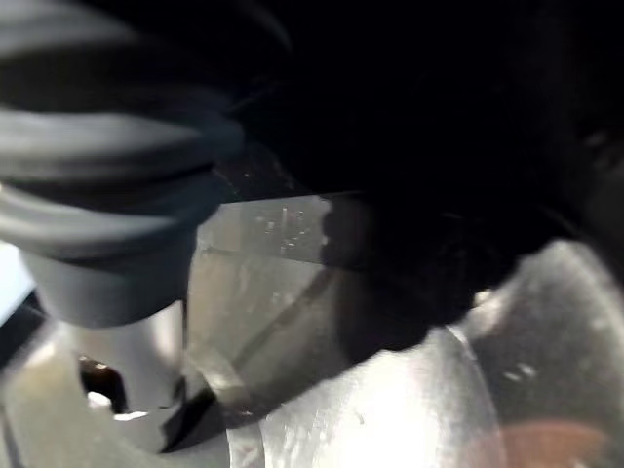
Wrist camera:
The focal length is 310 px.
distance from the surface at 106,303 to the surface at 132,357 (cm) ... 2.3
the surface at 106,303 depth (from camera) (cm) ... 6.5
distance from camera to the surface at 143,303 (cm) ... 6.9
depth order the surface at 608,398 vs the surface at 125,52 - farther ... surface at 608,398
